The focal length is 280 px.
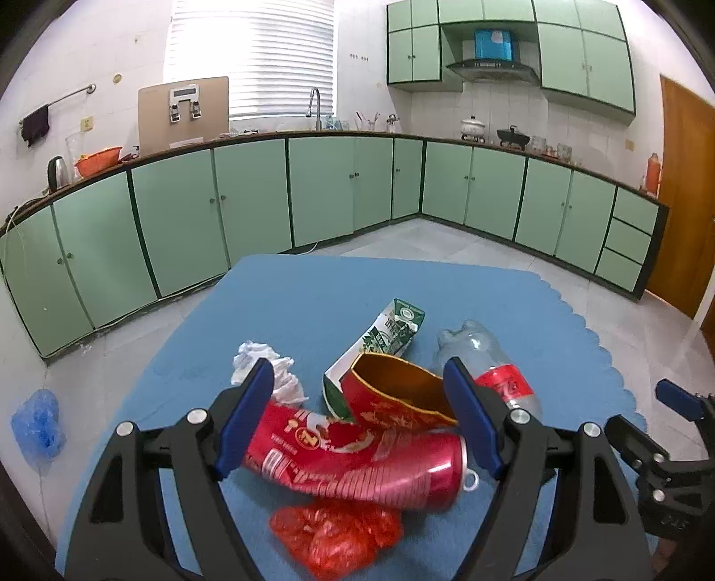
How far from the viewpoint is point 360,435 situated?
0.175 m

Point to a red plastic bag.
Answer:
(334, 532)

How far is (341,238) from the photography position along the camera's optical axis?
201.8cm

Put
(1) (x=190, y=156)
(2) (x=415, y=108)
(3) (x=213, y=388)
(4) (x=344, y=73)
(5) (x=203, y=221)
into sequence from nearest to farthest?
(3) (x=213, y=388) → (1) (x=190, y=156) → (5) (x=203, y=221) → (4) (x=344, y=73) → (2) (x=415, y=108)

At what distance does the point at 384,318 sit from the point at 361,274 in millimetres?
163

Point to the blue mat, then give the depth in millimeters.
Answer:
(313, 303), 363 millimeters

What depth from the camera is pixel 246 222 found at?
1393mm

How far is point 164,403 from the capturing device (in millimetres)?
208

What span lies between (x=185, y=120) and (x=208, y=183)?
1.463 ft

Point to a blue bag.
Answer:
(38, 423)

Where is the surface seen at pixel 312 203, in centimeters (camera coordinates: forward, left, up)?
(164.7, 30.1, 56.6)

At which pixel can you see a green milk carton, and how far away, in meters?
(389,331), 0.264 meters

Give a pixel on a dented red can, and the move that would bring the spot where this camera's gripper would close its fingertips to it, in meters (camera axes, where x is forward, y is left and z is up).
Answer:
[358,464], offset (0.006, 0.001, -0.064)

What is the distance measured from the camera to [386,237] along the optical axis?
203.3 centimetres

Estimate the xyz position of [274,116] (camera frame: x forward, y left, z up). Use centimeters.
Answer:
(161.8, 62.0, 127.3)

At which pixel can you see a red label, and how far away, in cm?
(509, 383), 16.7 cm

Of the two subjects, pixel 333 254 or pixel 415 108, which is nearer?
pixel 333 254

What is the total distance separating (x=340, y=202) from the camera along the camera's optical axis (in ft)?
5.886

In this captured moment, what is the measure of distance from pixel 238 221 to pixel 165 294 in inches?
22.38

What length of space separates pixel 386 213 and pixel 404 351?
203.2 centimetres

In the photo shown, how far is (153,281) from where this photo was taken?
3.672ft

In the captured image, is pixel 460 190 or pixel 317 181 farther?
pixel 460 190

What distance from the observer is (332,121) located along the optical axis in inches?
79.02
